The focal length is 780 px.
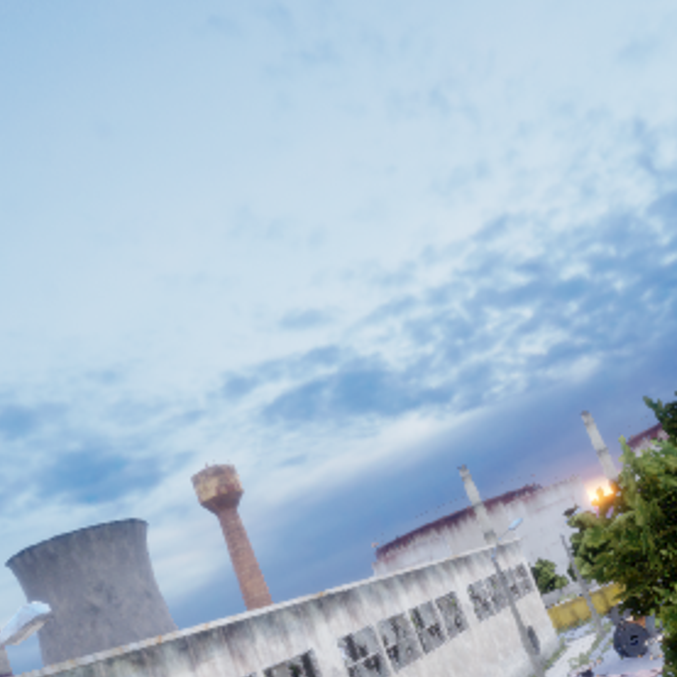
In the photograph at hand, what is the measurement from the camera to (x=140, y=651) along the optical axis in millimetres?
24037

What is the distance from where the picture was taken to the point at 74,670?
71.7ft

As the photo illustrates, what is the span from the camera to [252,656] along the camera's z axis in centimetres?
2806

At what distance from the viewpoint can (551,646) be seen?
191 ft

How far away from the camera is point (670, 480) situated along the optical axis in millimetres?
22307

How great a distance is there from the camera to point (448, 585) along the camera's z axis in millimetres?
46398

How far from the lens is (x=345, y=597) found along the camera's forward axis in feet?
116

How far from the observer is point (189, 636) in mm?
26003

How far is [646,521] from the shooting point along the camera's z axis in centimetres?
924
